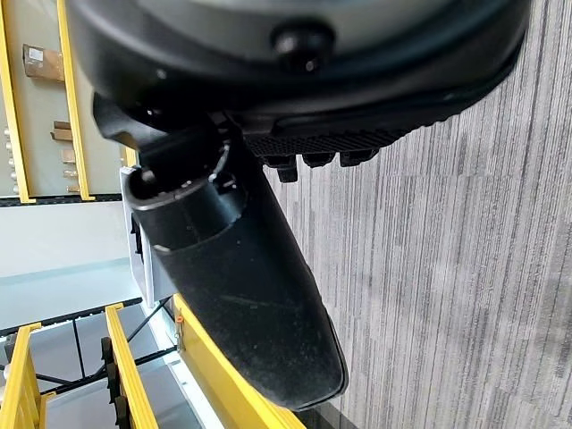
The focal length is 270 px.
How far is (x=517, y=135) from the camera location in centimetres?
49.2

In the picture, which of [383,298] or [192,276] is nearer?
[192,276]

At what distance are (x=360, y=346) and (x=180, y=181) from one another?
0.93 meters

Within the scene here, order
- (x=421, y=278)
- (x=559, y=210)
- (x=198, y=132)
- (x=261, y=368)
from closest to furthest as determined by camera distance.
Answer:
(x=198, y=132) → (x=261, y=368) → (x=559, y=210) → (x=421, y=278)

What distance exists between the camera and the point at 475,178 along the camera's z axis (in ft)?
1.82

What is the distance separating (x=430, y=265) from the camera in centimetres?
65.6

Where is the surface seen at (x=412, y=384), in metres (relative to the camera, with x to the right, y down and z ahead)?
(0.344, 0.440, 0.728)

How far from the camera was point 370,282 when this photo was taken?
802 mm

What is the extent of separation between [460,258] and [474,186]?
161mm

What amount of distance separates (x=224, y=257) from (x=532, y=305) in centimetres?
66.8

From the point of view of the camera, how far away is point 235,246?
71 millimetres

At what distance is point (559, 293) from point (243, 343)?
640 millimetres

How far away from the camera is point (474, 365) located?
60.2 cm

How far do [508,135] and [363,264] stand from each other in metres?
0.46

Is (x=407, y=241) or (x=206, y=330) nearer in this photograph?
(x=206, y=330)

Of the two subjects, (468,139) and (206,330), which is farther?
(468,139)

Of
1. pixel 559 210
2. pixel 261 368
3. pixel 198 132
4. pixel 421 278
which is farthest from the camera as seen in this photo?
pixel 421 278

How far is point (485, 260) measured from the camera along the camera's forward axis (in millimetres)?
562

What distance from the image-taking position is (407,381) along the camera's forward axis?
740 millimetres

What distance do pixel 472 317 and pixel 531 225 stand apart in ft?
0.76

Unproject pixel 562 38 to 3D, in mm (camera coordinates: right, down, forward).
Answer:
(446, -293, 421)

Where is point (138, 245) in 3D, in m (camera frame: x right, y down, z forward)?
(-0.714, 0.115, 1.326)

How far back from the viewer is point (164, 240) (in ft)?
0.23
